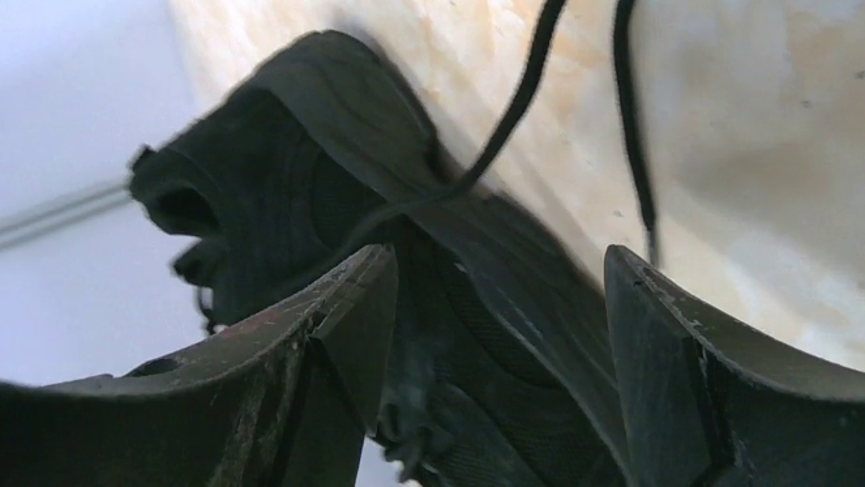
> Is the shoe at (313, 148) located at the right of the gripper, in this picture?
no
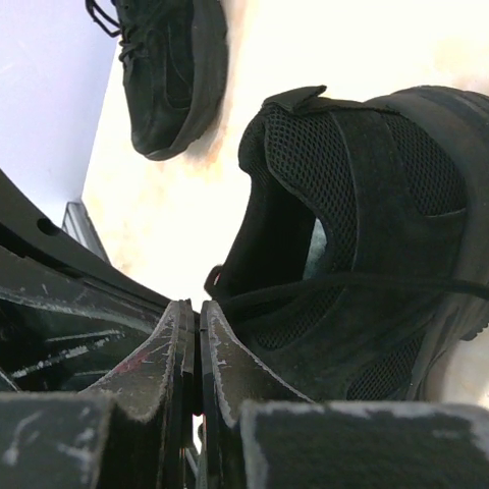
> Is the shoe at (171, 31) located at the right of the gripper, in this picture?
no
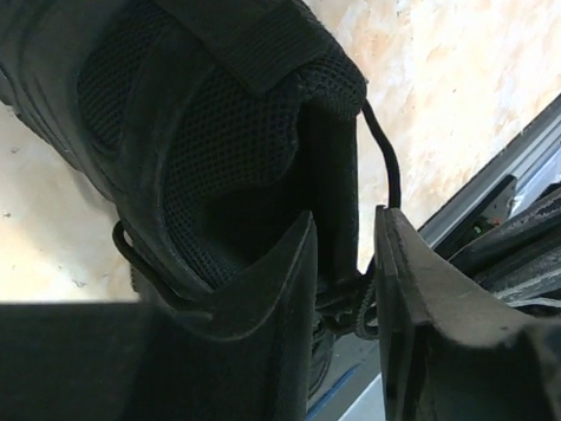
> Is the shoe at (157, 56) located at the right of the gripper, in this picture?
no
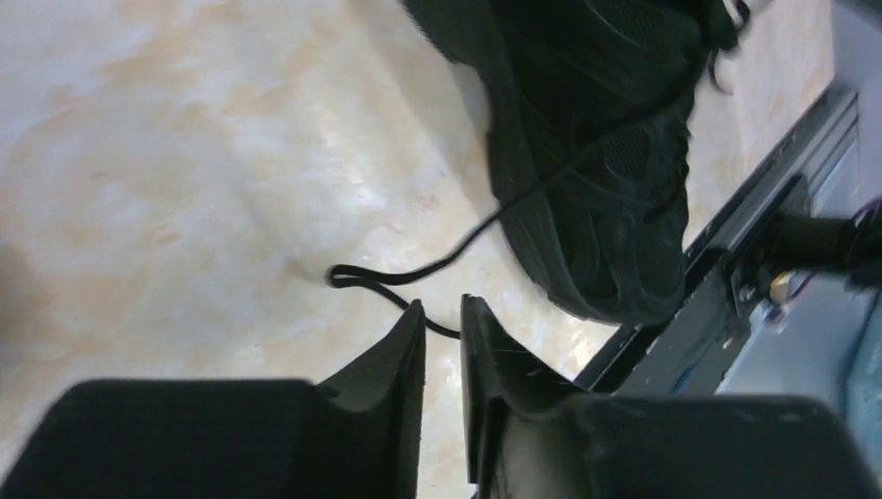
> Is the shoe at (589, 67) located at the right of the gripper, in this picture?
yes
